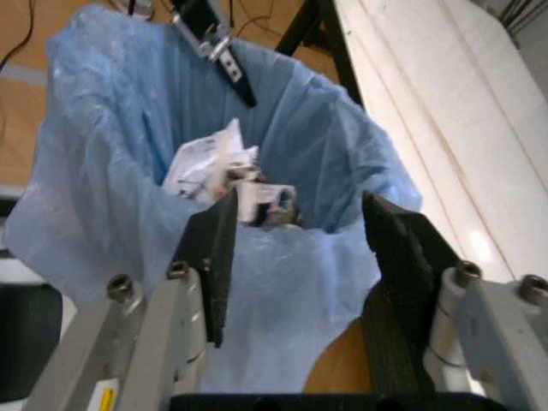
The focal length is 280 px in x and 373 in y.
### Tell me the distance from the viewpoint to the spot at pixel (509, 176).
Around 56.0cm.

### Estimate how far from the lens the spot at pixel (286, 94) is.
Around 30.5cm.

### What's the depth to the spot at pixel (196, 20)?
Around 26.4cm.

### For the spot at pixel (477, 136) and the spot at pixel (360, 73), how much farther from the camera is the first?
Around 13.4cm.

